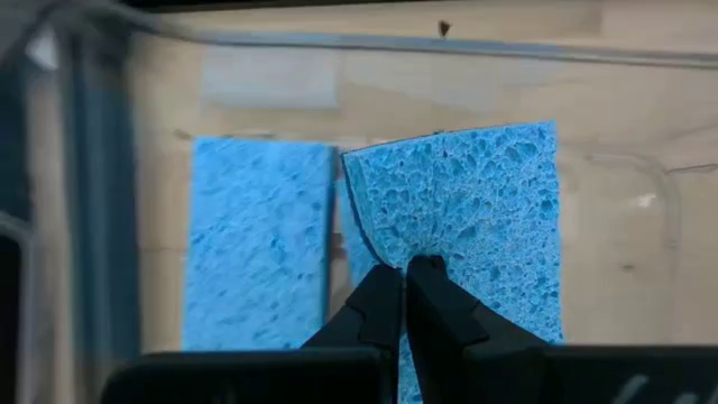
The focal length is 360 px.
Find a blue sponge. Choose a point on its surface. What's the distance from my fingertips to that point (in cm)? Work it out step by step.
Where the fingertips would meet: at (395, 269), depth ≈ 11.0 cm
Blue sponge: at (258, 265), depth ≈ 14.5 cm
Forward = object depth − fingertip depth = 14.5 − 11.0 = 3.5 cm
Right of the fingertips ≈ -5.1 cm
Down from the fingertips ≈ 0.5 cm
Straight-line distance = √(forward² + right² + down²) = √(3.5² + (-5.1)² + 0.5²) = 6.2 cm
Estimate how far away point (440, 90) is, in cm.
15.7
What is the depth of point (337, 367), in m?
0.035
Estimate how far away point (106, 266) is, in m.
0.154
